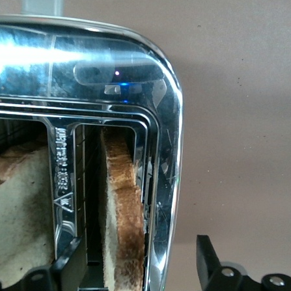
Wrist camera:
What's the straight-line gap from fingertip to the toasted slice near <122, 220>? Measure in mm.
42 mm.

